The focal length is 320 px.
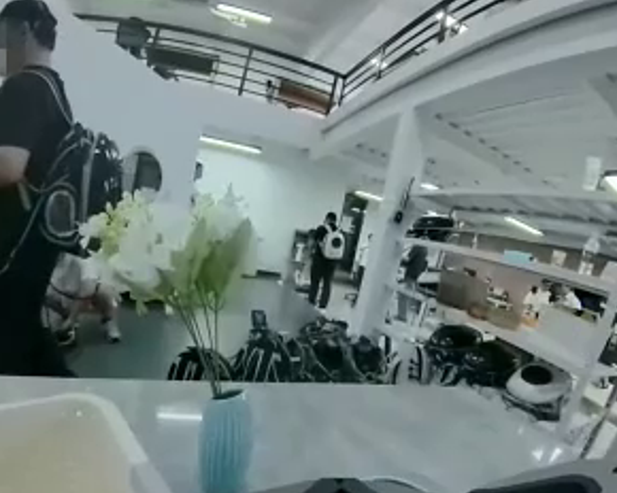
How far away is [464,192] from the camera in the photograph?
7.194ft

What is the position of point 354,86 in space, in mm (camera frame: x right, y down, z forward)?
(632, -2376, 4657)

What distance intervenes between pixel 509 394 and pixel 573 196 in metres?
1.15

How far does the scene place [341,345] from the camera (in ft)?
7.96

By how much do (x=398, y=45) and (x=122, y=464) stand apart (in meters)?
4.33

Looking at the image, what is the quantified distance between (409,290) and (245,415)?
238.6 cm

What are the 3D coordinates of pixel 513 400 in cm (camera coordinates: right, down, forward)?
(115.8, 82.0, 144.9)

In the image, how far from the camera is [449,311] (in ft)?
6.62

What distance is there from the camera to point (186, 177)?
3.24m

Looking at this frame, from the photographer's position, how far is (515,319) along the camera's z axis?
1.70 meters

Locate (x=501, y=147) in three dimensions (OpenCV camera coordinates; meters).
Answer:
(2.252, -1.277, 3.539)

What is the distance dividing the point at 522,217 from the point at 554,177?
218.7 centimetres

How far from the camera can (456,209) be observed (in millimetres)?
2893

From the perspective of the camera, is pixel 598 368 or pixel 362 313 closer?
pixel 598 368

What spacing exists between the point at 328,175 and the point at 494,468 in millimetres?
5450

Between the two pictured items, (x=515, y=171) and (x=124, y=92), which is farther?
(x=515, y=171)

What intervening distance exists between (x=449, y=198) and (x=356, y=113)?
2.01m

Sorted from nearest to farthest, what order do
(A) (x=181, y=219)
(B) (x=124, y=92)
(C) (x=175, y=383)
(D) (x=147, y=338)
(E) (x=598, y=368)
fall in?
(A) (x=181, y=219) → (C) (x=175, y=383) → (E) (x=598, y=368) → (D) (x=147, y=338) → (B) (x=124, y=92)

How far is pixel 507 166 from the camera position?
12.250ft

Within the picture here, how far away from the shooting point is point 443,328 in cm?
219.9

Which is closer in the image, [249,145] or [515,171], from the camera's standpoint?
[515,171]

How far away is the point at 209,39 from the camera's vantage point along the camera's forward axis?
424.7 cm

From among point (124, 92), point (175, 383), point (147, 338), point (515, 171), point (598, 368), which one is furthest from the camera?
point (515, 171)
